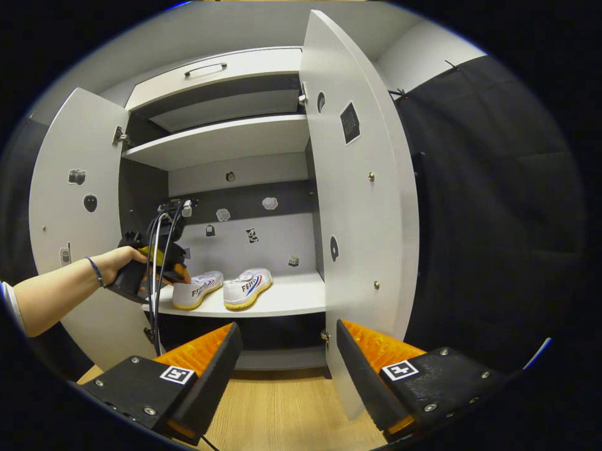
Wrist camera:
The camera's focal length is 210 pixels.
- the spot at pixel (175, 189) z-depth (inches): 26.5
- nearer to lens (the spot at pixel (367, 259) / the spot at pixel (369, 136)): spot at pixel (369, 136)
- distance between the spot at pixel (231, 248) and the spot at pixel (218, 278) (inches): 7.8
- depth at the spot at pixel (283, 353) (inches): 20.1
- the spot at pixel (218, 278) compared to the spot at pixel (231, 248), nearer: spot at pixel (218, 278)
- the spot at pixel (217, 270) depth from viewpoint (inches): 29.0
